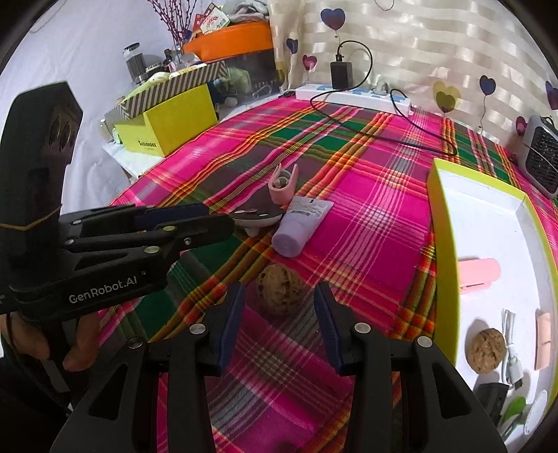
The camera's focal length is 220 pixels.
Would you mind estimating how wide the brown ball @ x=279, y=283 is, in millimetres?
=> ~26 mm
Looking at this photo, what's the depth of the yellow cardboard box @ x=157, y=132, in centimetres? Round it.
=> ~30 cm
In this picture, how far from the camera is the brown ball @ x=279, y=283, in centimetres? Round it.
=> ~12 cm
